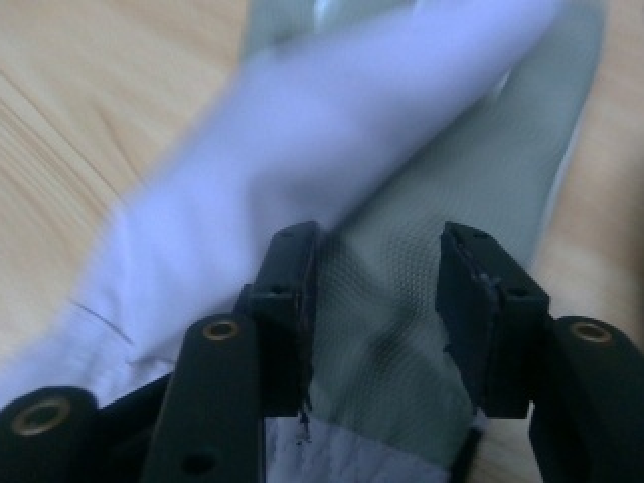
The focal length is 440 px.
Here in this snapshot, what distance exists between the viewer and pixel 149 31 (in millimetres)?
182

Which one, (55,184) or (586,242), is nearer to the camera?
(586,242)

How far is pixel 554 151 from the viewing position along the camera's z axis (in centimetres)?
11.2

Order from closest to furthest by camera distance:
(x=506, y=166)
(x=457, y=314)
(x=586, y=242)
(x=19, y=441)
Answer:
(x=19, y=441)
(x=457, y=314)
(x=506, y=166)
(x=586, y=242)

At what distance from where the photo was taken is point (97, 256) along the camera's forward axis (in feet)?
0.48

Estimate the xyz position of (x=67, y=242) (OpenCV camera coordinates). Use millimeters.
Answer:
(-86, 0, 149)

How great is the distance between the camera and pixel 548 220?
0.14 meters

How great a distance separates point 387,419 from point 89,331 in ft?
0.29

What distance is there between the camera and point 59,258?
14.7 cm

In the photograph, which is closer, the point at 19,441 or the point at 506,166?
the point at 19,441

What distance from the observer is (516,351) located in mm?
67

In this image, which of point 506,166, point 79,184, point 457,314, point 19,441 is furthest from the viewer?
point 79,184

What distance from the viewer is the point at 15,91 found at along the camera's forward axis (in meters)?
0.17

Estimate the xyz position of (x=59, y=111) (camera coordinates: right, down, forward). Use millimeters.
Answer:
(-101, -50, 170)

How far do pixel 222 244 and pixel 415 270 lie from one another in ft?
0.14

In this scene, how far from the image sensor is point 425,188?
0.10 meters

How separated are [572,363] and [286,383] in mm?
42

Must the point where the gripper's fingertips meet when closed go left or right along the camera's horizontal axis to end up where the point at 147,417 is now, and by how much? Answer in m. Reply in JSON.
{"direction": "left", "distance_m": 0.036}

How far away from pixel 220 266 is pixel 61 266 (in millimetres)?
86

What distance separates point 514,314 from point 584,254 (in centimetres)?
8.7

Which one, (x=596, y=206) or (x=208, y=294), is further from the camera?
(x=596, y=206)

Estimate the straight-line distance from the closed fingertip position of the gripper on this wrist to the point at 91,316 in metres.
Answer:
0.09

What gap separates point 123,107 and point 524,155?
0.14m

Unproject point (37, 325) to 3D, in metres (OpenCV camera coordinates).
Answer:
(-0.089, 0.026, 0.140)

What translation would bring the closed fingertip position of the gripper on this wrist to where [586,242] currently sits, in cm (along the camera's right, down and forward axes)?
(7.2, -0.6, 2.4)

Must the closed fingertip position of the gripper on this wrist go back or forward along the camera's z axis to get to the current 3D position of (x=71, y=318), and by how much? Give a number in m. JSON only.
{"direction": "forward", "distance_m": 0.026}

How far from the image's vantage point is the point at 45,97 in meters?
0.17
